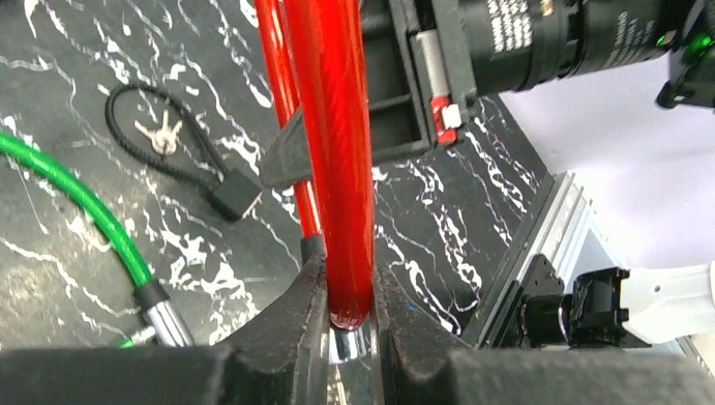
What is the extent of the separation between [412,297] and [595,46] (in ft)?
1.081

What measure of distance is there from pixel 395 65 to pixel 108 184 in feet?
0.802

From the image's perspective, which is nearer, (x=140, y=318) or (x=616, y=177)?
(x=140, y=318)

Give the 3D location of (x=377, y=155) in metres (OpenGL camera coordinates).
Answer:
(0.009, 0.021, -0.202)

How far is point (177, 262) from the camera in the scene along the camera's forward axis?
347mm

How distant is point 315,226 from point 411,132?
2.61 inches

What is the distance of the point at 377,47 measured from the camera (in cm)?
20.6

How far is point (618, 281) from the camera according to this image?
18.24 inches

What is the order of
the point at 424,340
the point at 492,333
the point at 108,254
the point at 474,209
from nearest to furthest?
1. the point at 424,340
2. the point at 108,254
3. the point at 492,333
4. the point at 474,209

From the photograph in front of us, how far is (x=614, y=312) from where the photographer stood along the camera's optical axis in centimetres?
45.1

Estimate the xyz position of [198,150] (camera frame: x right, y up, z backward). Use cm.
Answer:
(-13.5, 4.4, -38.0)

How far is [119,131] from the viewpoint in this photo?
343mm

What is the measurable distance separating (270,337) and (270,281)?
0.316 meters

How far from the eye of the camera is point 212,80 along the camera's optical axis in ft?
1.329

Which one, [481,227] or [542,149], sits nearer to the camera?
[481,227]

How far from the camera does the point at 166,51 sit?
1.264 ft

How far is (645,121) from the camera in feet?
2.061
